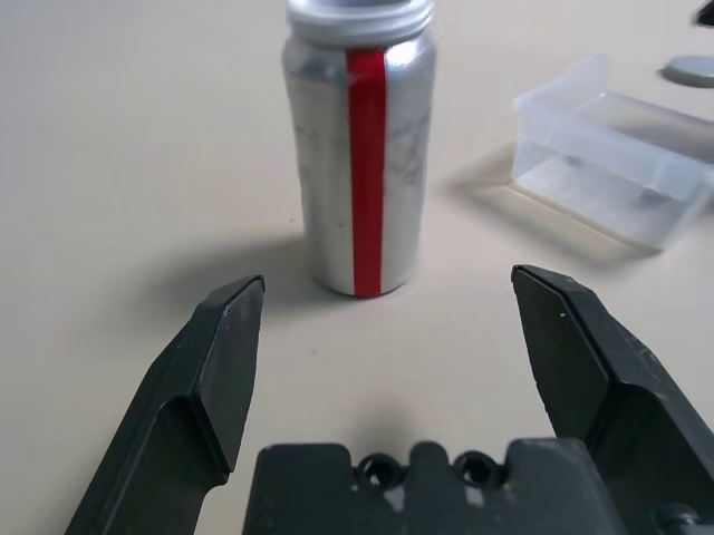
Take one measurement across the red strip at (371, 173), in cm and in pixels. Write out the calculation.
Real size ≈ 1.1 cm
Edges: (351, 174), (383, 173)
Size in pixels = √((383 − 351)² + (174 − 173)²) = 32 px
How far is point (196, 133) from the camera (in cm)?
30.4
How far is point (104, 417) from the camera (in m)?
0.154
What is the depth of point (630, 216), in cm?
22.1
